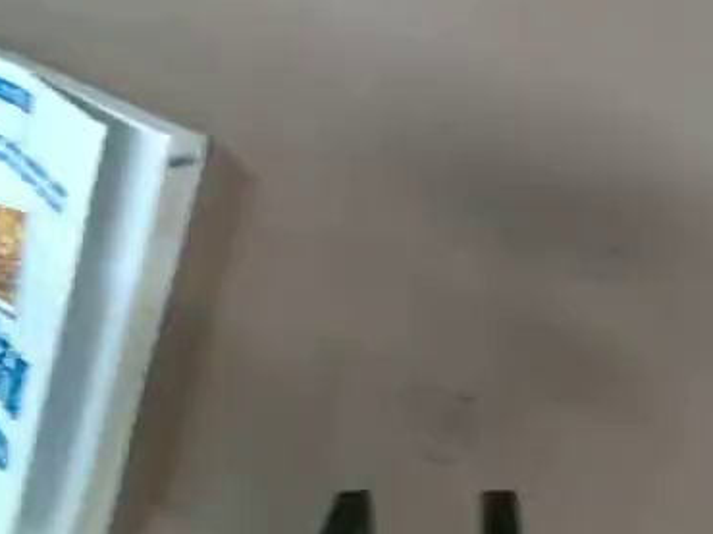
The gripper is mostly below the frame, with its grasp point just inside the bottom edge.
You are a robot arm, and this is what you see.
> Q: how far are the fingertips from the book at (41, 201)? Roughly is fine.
10 inches
